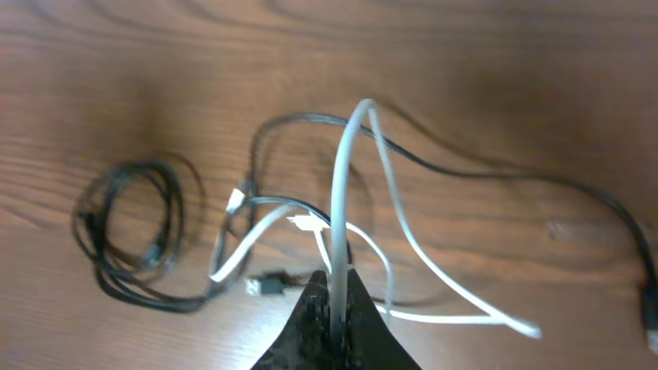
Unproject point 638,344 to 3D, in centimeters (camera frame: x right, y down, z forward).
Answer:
(22.5, 11.6, 23.8)

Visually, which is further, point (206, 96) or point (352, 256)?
point (206, 96)

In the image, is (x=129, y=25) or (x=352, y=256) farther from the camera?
(x=129, y=25)

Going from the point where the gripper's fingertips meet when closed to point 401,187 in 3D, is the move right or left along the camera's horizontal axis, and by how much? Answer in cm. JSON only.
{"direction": "right", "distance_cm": 6.4}

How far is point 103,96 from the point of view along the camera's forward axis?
343mm

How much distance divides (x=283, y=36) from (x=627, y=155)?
302 millimetres

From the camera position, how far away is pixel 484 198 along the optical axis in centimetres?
26.8

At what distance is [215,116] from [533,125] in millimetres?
278

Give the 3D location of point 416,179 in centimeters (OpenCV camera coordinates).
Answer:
(7.6, -0.3, 27.9)

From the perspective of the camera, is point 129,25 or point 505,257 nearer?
point 505,257

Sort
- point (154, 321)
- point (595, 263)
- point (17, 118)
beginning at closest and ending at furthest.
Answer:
point (595, 263) < point (154, 321) < point (17, 118)

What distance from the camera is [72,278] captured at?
325 millimetres

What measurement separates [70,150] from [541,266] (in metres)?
0.450

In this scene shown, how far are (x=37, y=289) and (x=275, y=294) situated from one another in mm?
248

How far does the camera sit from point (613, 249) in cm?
24.8

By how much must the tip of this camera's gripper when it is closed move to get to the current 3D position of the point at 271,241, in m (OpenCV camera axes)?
(-0.047, 0.016, 0.200)

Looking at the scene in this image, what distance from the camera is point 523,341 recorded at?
25.1cm

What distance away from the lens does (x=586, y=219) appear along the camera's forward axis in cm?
25.3

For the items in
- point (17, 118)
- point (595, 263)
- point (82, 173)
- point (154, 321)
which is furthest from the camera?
point (17, 118)

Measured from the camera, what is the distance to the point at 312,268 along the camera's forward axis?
0.285 meters

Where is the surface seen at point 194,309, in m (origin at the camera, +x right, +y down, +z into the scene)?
(-0.118, 0.114, 0.300)

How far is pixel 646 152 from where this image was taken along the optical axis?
0.824ft

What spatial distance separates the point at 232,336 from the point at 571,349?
0.879ft

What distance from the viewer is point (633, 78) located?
0.848 ft

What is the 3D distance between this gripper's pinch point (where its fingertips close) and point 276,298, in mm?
209

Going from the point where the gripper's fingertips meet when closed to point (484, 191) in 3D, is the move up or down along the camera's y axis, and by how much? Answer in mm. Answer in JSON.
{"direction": "up", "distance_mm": 28}

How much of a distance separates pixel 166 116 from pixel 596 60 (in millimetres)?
381
